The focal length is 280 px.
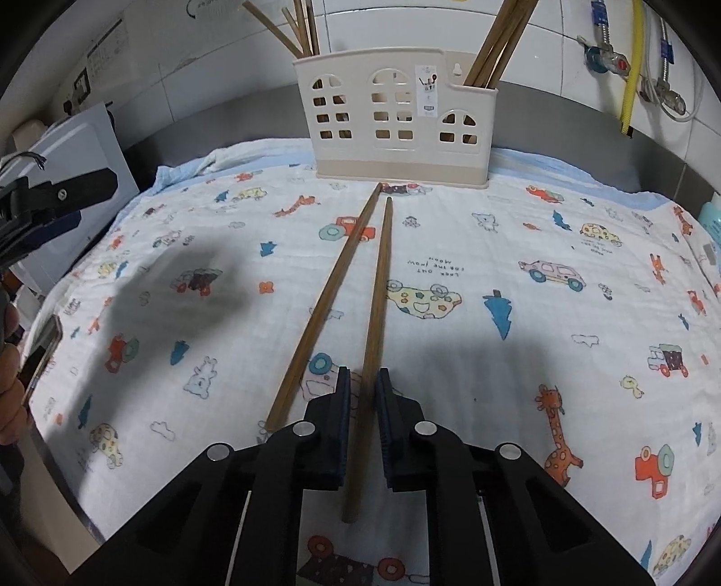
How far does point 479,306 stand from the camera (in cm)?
15.3

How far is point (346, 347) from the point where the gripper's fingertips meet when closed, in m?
0.024

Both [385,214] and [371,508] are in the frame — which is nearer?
[371,508]

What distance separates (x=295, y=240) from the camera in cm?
21.5

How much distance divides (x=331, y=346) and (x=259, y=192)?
0.751 feet

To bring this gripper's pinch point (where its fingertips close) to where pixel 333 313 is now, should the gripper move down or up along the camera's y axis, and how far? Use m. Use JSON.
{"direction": "up", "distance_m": 0.032}

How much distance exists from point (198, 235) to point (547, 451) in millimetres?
329

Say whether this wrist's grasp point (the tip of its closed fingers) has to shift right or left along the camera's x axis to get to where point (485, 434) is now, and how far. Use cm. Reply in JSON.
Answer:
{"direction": "right", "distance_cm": 5.6}

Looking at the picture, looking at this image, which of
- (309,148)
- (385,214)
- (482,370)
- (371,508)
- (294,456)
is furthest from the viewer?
(309,148)

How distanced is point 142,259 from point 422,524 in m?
0.340

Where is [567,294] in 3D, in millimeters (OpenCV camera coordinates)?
(143, -9, 152)

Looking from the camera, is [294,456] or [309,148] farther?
[309,148]

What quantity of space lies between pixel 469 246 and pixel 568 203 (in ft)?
0.566

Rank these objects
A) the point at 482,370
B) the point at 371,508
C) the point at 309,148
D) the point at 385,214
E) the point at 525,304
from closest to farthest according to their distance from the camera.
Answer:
the point at 371,508 < the point at 482,370 < the point at 525,304 < the point at 385,214 < the point at 309,148

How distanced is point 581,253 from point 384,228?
17.3 centimetres

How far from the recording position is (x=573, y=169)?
28.0 centimetres

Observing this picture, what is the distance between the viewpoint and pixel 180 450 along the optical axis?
0.113m

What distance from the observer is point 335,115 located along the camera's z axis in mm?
227

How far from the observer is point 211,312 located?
0.174 m

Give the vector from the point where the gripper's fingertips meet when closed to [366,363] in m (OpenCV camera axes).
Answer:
(0.002, -0.008, 0.008)

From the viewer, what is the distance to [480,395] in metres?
0.120

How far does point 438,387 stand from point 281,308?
10.4cm

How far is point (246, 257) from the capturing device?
208mm

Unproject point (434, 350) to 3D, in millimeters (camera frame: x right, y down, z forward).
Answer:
(39, 23, 139)

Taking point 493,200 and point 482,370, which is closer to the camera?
point 482,370

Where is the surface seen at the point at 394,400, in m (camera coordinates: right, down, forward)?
(0.013, 0.034, 0.096)

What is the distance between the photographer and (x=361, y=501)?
0.096 meters
